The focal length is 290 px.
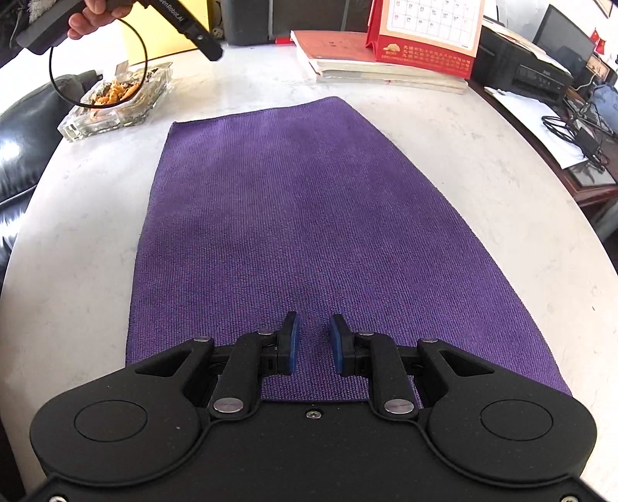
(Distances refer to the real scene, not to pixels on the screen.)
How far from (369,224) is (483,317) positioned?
0.348 feet

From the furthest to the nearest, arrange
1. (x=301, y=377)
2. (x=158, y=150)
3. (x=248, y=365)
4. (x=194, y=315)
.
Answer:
(x=158, y=150) > (x=194, y=315) > (x=301, y=377) > (x=248, y=365)

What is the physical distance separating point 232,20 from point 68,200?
1.366 feet

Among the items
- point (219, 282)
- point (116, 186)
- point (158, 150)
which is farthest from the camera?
point (158, 150)

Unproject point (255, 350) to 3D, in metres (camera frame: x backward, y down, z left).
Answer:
(-0.084, 0.030, 0.018)

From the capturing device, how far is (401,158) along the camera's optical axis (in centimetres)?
25.8

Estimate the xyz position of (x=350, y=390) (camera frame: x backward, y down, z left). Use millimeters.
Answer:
(-134, 69, -19)

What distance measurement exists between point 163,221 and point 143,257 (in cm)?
3.5

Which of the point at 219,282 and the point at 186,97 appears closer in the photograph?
the point at 219,282

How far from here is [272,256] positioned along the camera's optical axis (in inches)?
7.61

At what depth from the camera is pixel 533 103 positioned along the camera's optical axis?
0.494 m

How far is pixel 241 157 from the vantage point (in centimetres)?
24.9

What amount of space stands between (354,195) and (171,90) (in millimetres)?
330

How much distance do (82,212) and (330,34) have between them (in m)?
0.477

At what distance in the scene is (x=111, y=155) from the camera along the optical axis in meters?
0.255

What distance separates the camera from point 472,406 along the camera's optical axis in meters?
0.052

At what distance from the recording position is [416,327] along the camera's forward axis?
15.4cm

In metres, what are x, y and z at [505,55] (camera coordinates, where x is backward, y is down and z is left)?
(-0.408, -0.432, -0.416)

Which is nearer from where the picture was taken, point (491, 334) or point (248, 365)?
point (248, 365)

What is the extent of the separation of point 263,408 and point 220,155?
0.246m

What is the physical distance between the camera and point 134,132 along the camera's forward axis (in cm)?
27.7

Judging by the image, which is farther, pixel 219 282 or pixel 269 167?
pixel 269 167

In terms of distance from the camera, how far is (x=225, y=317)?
15.6 cm
